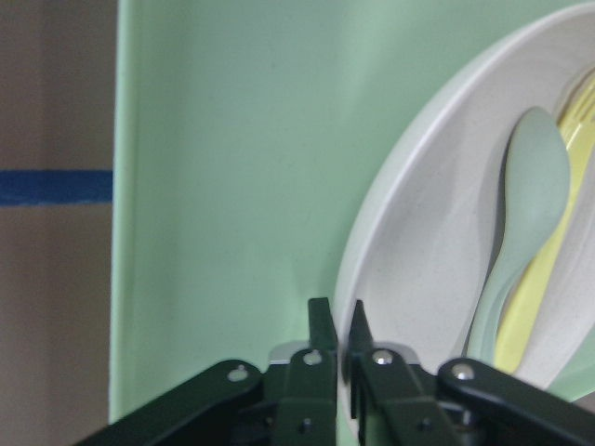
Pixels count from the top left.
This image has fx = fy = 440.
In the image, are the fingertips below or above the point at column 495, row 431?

Above

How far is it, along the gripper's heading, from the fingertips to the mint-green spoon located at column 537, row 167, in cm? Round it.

Approx. 4cm

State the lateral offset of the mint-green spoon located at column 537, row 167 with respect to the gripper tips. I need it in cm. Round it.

9cm right

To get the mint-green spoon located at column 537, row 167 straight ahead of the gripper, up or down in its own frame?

Up

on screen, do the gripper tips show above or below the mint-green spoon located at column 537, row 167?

Below

